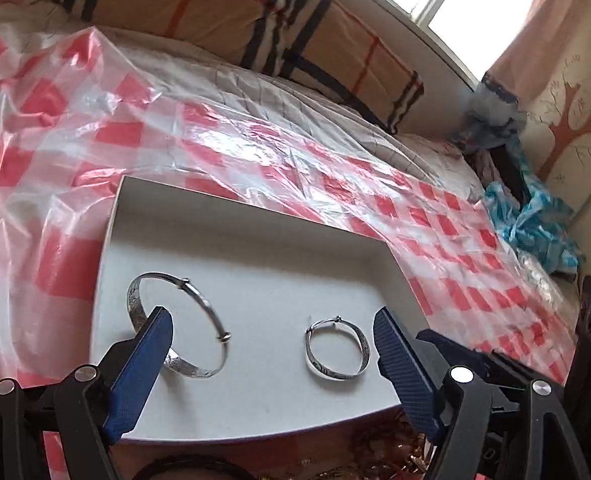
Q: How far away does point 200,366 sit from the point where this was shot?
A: 178 mm
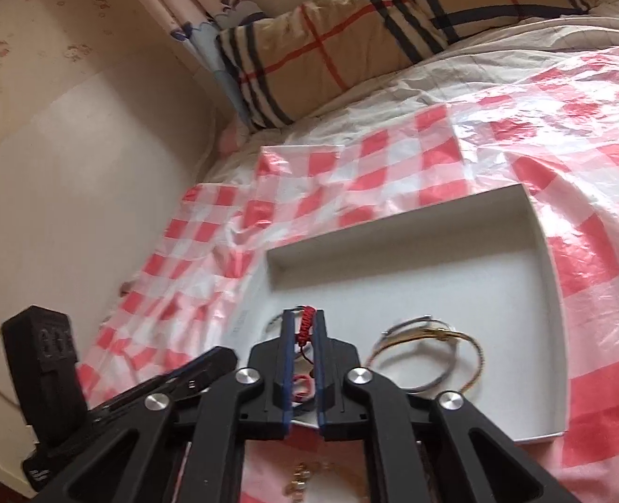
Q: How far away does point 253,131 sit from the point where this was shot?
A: 904 mm
